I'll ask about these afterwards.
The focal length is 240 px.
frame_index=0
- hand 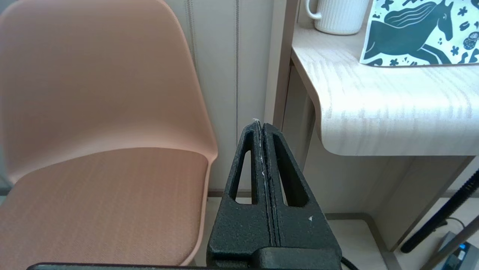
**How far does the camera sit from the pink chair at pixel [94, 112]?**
Around 566 mm

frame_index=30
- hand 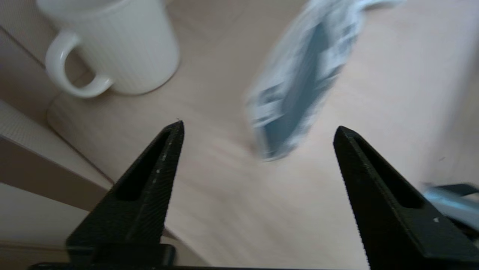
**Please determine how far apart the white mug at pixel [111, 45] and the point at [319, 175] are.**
Around 199 mm

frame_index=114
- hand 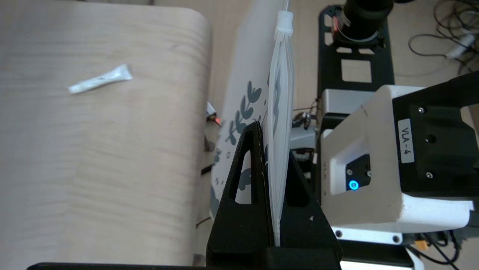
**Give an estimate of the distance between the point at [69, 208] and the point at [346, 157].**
Around 377 mm

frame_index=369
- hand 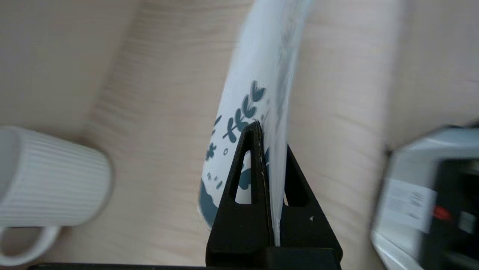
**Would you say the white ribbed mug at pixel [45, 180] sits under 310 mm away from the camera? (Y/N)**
Y

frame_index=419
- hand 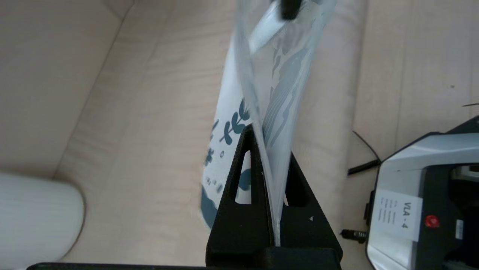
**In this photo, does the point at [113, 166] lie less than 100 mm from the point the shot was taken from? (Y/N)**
N

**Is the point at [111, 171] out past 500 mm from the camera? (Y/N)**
N

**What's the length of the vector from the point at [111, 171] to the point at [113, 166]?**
Around 5 mm

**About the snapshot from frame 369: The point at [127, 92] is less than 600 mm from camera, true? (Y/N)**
Y

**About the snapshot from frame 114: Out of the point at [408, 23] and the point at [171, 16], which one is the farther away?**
The point at [408, 23]

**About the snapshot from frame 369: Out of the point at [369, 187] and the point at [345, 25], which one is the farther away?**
The point at [345, 25]

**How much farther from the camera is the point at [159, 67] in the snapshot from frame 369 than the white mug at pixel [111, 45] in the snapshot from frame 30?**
114 mm

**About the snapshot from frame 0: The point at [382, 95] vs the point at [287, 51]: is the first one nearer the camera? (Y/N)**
Y

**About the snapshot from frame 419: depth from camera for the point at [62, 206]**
Around 258 mm

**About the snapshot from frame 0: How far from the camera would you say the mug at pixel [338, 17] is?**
Around 445 mm

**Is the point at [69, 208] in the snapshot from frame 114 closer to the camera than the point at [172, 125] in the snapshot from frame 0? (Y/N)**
Y

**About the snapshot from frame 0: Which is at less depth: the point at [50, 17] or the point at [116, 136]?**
The point at [50, 17]

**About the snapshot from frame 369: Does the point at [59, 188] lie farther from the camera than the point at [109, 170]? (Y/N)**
N

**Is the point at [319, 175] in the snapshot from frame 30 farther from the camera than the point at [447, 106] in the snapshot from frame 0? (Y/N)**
N

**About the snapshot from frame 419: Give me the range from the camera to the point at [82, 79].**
Around 354 mm

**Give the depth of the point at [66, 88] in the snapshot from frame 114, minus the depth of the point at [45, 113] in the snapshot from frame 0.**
-227 mm

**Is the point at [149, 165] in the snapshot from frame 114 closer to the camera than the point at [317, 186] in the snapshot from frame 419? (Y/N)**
N

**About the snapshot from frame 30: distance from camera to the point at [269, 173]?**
Around 198 mm

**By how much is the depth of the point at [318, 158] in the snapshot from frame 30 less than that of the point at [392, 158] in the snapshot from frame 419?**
441 mm

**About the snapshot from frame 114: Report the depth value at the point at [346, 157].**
Around 383 mm

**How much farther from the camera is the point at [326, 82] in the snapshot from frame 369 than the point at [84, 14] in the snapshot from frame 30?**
55 mm

